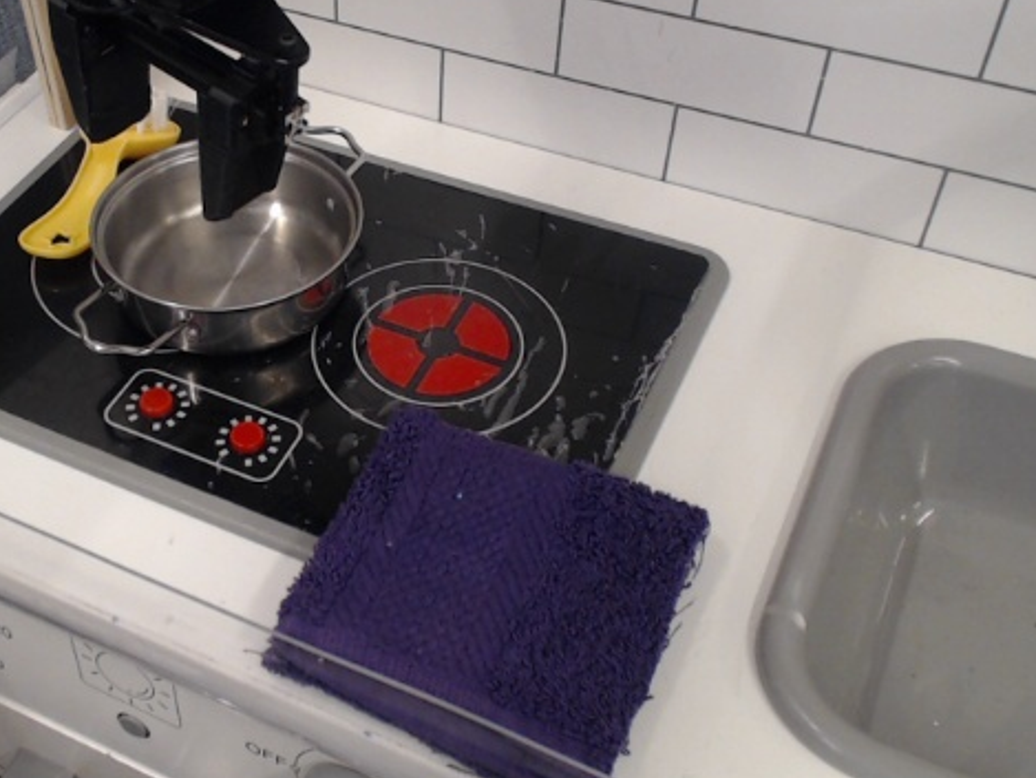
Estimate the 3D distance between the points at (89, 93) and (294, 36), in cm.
8.7
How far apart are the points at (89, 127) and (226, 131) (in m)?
0.07
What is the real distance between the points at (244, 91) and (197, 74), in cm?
2.3
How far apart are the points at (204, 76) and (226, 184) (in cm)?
3.2
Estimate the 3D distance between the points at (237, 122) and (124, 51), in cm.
7.2
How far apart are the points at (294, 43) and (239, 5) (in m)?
0.02
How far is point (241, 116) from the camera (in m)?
0.38
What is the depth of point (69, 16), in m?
0.40
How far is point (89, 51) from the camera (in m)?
0.41
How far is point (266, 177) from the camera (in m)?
0.42
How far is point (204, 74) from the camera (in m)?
0.39
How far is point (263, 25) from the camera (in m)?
0.37
